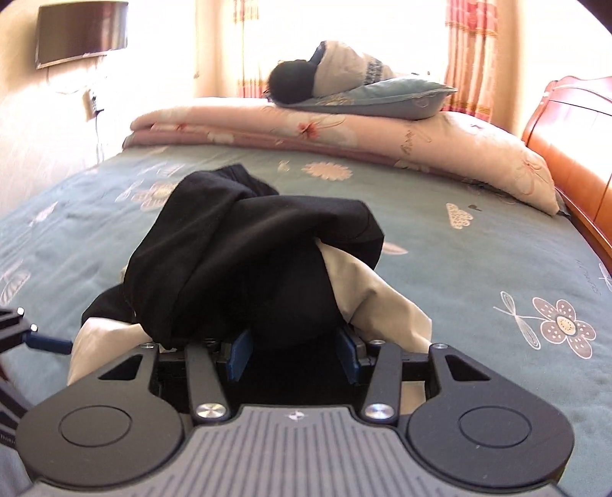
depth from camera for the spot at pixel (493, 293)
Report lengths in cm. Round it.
40 cm.
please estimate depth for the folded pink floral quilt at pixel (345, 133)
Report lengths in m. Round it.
0.86 m.
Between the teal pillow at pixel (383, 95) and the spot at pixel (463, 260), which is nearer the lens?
The spot at pixel (463, 260).
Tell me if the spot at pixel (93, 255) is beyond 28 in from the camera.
No.
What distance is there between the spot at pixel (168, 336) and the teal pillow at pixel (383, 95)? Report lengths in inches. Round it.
39 in.
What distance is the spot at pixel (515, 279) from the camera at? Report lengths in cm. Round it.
43 cm.
